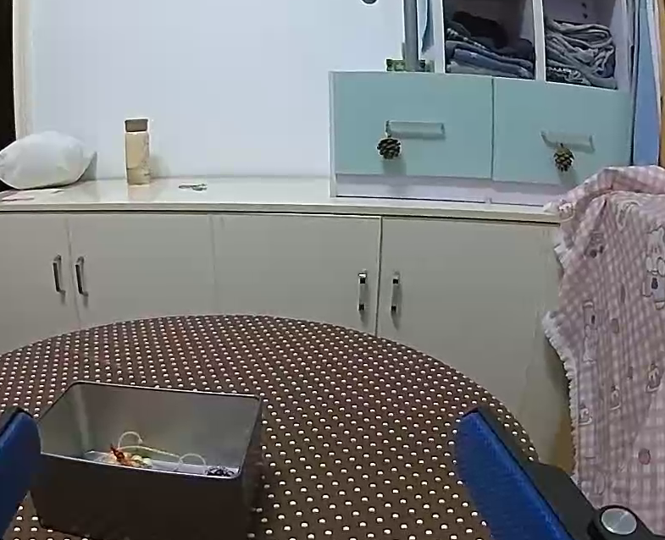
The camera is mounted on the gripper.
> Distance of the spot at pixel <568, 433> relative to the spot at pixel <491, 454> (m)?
1.268 metres
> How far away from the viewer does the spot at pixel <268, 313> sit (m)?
1.176 metres
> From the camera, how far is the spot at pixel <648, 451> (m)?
0.660 metres
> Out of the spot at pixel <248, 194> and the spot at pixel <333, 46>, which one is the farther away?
The spot at pixel <333, 46>
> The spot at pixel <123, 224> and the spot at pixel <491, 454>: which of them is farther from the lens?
The spot at pixel <123, 224>
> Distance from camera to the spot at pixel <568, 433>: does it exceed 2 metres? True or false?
False
